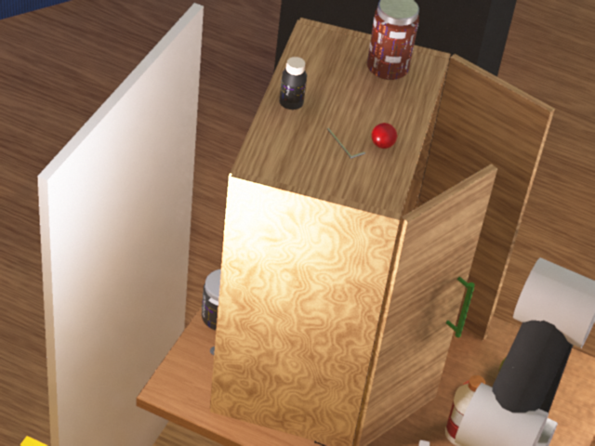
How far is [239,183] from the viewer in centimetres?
229.2

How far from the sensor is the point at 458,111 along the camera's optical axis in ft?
8.57

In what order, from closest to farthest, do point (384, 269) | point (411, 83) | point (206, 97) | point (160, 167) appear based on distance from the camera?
1. point (384, 269)
2. point (411, 83)
3. point (160, 167)
4. point (206, 97)

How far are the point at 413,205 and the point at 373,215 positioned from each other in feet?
1.54

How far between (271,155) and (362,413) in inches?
22.47

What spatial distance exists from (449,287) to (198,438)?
1.31 m

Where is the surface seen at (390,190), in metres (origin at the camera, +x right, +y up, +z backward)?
(0.149, 0.052, -2.300)

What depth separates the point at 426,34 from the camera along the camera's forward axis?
392.0 centimetres

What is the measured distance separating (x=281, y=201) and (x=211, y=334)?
0.65 metres

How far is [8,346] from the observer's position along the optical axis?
379.5 cm

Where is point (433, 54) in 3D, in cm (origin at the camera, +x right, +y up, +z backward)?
(24.3, 30.1, -255.4)

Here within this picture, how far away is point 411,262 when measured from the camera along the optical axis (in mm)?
2356

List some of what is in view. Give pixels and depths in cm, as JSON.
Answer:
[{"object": "bottle", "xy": [293, 84], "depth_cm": 237.4}, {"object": "ball", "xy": [384, 136], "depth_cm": 233.8}]

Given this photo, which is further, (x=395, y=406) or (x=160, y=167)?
(x=160, y=167)

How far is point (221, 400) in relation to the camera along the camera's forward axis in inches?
106.32

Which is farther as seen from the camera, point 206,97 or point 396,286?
point 206,97

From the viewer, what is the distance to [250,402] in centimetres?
268.3

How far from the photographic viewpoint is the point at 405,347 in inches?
100.59
